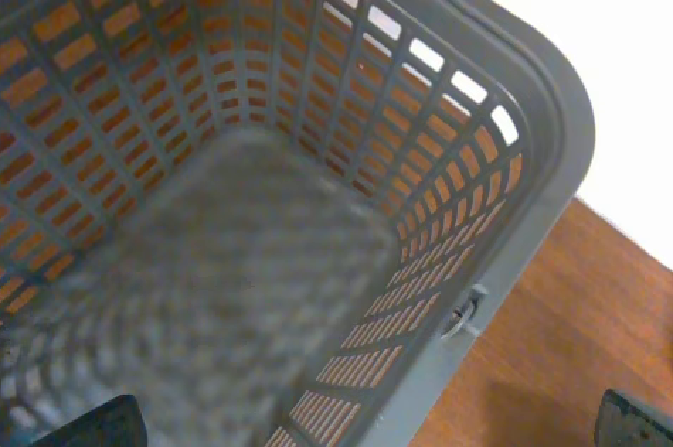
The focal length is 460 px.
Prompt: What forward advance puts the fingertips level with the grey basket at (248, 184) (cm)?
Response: Roughly 38.7 centimetres

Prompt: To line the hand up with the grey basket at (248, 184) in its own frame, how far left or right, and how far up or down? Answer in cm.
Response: Left by 13.0 centimetres, down by 7.1 centimetres

